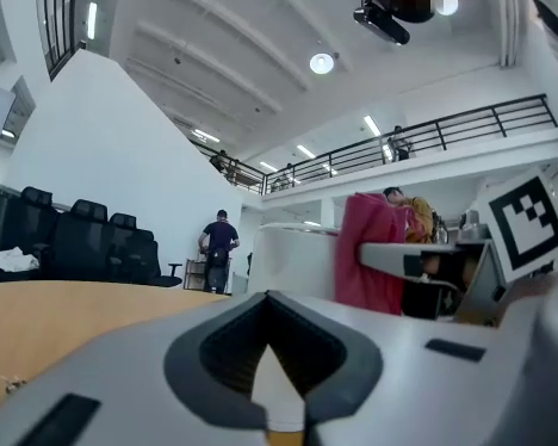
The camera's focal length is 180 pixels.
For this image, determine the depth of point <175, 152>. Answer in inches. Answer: It's roughly 111.3 inches from the lens.
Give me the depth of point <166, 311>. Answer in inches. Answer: Roughly 20.9 inches.
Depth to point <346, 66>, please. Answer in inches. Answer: Looks like 156.1 inches.
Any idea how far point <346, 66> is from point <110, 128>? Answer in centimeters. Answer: About 599.1 centimeters, straight-line.
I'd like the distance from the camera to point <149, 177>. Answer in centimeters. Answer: It's roughly 247.2 centimeters from the lens.
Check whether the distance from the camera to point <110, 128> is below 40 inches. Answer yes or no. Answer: No.
